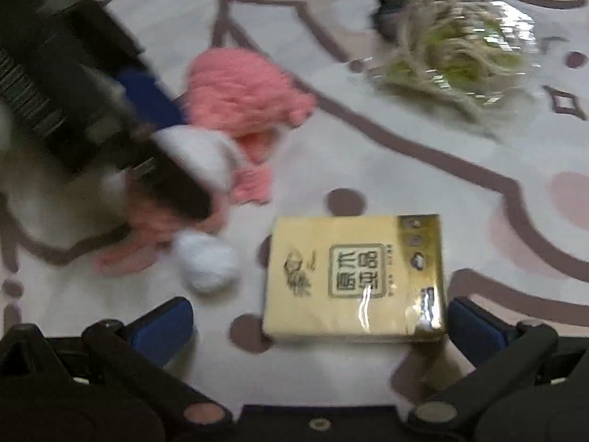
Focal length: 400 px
After the yellow tissue pack and the pink toy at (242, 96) trade places, the yellow tissue pack ends up on which side of where it started in the image, left or right?
left

After turning the picture upside down, would the pink toy end up nearer the top edge than the yellow tissue pack?
no

Cropping away the lower part of the picture bit by bit, which of the pink toy or the yellow tissue pack is the last to remain?
the pink toy

For a person facing the camera, which one is on their right, the pink toy or the yellow tissue pack?
the pink toy

